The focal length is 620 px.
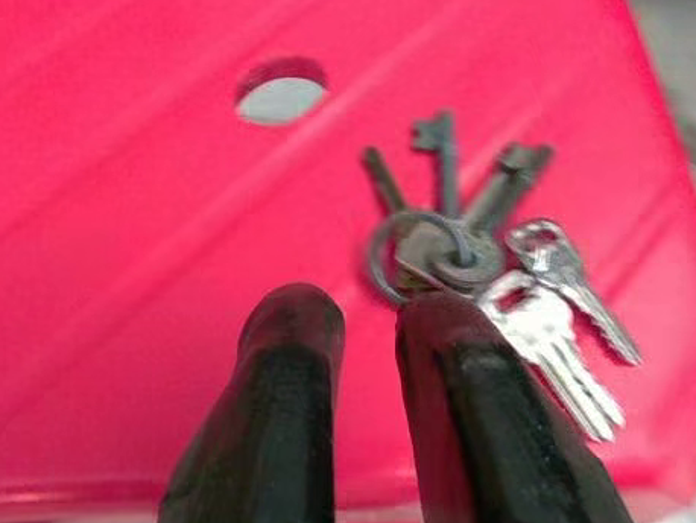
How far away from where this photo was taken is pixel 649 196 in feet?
0.608

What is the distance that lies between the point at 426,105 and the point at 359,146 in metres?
0.028

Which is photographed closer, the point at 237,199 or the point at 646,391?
the point at 646,391

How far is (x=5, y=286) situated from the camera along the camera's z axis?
0.179 m

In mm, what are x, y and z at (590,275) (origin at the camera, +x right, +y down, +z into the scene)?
(67, 4, 170)

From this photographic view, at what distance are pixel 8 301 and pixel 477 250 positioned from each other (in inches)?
5.31

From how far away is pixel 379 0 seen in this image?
23.4 centimetres

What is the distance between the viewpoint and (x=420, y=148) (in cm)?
19.3

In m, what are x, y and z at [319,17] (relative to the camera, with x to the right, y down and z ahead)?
(-0.011, -0.091, 0.231)

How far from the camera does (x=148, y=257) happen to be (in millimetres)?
183

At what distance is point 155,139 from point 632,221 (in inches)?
5.97

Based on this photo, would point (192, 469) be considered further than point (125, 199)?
No

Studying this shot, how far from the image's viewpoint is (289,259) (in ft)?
0.589

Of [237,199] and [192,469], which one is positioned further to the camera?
[237,199]

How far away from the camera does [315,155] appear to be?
198 millimetres

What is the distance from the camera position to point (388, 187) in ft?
0.610

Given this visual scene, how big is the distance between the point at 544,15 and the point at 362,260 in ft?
0.408

